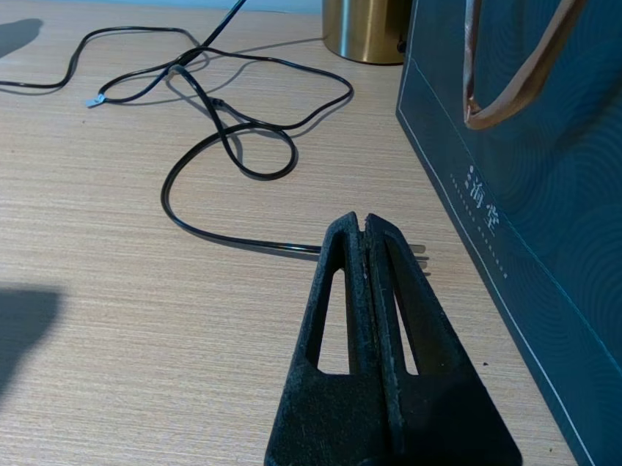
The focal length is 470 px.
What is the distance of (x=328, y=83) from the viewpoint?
1.464 ft

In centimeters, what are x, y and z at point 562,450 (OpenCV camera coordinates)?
(11.7, 10.2, 21.7)

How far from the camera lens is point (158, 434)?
0.223 metres

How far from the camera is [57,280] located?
287 millimetres

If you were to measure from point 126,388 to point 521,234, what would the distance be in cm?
21.2

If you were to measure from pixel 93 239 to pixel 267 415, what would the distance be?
0.166 metres

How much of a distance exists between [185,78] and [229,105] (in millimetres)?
66

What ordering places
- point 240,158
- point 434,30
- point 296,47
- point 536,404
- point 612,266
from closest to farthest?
point 612,266 → point 536,404 → point 434,30 → point 240,158 → point 296,47

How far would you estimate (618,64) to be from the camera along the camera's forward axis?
0.164 m

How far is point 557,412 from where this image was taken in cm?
22.3

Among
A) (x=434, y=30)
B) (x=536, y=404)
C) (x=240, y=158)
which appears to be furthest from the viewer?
(x=240, y=158)

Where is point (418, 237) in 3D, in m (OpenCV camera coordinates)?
(0.070, 0.003, 0.310)

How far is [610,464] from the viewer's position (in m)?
0.192

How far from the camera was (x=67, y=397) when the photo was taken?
23.6 cm

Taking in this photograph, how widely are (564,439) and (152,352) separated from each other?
8.24 inches

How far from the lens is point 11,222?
32.2cm

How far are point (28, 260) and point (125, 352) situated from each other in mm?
100

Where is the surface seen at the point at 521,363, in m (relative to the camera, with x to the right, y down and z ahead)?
(0.111, 0.069, 0.248)

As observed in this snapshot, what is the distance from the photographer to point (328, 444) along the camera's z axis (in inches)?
2.82

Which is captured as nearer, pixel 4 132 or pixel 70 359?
pixel 70 359

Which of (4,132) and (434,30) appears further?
(4,132)

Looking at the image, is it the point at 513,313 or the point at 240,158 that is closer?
the point at 513,313

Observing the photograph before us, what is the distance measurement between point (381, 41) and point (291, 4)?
0.158m
